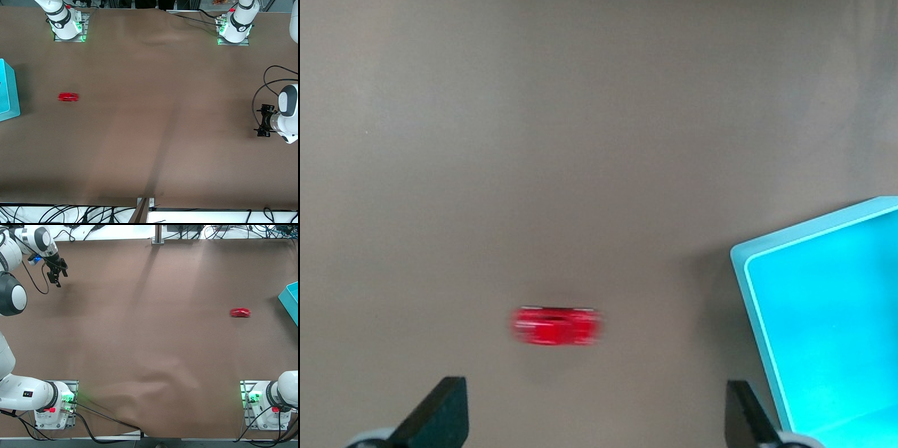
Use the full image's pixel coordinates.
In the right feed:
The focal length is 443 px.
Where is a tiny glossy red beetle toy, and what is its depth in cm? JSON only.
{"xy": [557, 325], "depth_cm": 56.8}
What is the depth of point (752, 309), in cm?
53.6
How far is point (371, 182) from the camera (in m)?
0.55
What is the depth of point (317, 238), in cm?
56.0
